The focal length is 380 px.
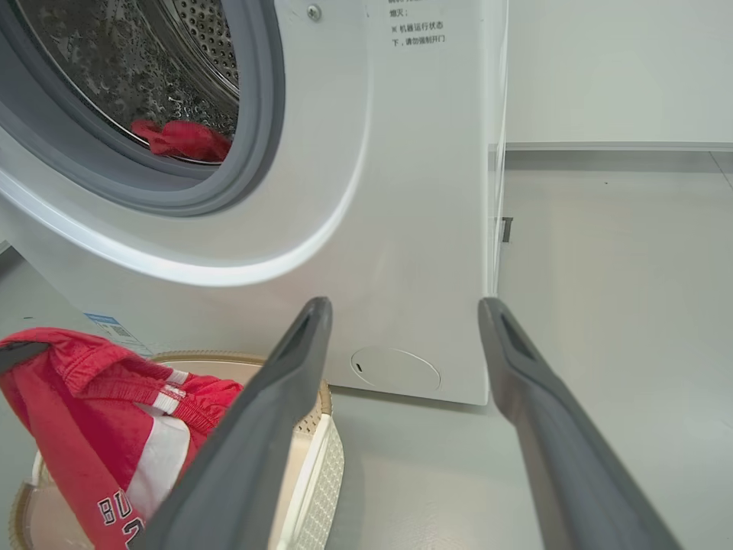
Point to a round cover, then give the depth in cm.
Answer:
(394, 370), 44.6 cm

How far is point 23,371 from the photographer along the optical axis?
25.4cm

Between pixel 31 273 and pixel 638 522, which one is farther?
pixel 31 273

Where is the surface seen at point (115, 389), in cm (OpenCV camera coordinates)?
(-19.7, 9.0, 30.0)

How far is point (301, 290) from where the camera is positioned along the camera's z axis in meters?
0.381

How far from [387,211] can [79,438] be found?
0.276m

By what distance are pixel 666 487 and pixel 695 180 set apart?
2.235ft

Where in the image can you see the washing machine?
[398, 190]

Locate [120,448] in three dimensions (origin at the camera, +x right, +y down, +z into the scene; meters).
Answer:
(-0.193, 0.136, 0.294)

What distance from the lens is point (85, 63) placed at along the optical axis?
0.428 meters

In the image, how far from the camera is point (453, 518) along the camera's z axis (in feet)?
1.279

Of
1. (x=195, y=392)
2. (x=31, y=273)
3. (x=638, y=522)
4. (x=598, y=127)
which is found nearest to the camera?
(x=638, y=522)

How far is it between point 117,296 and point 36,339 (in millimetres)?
246

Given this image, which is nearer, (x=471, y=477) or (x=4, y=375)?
(x=4, y=375)

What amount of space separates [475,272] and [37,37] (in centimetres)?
47.7

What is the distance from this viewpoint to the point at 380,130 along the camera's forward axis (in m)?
0.250

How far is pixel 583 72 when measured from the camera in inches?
26.78

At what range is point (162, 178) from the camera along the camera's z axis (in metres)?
0.396

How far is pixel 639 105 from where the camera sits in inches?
27.04
